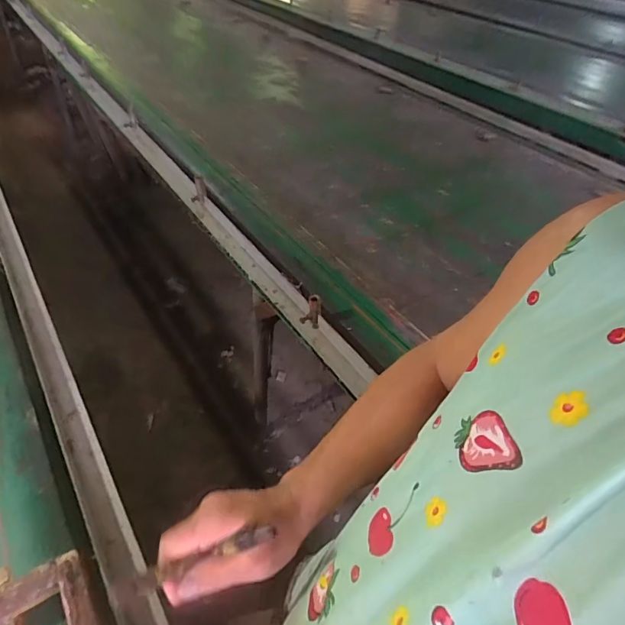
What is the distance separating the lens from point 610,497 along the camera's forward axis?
19.0cm

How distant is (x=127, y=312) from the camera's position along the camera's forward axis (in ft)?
6.08

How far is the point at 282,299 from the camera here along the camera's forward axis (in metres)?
0.84

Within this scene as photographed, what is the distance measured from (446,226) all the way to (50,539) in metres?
0.98

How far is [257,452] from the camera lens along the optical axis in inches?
63.88

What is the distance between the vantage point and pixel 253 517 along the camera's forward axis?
0.38 m

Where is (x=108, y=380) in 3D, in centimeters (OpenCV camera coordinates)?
(-80.1, 26.5, 168.1)

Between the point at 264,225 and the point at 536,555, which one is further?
the point at 264,225

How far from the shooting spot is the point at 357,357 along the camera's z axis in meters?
0.71

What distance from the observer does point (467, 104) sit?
1851 millimetres

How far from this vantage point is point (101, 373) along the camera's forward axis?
1679 mm

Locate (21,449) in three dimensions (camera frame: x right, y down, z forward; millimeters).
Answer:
(-403, 190, 594)

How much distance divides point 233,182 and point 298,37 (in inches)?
70.02

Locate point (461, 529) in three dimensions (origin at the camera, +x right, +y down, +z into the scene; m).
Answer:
(0.086, 0.125, 0.247)

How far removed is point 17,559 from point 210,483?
42.89 inches

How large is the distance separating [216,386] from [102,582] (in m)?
1.38

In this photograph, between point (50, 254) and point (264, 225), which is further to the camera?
point (50, 254)

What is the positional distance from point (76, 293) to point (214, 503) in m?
1.69

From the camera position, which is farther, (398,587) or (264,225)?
(264,225)

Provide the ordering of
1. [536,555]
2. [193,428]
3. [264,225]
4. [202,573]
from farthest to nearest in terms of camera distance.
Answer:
[193,428], [264,225], [202,573], [536,555]

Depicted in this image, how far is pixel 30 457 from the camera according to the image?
1.928 ft

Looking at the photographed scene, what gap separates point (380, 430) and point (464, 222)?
82.5 centimetres

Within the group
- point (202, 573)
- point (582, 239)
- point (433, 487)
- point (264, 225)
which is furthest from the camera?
point (264, 225)
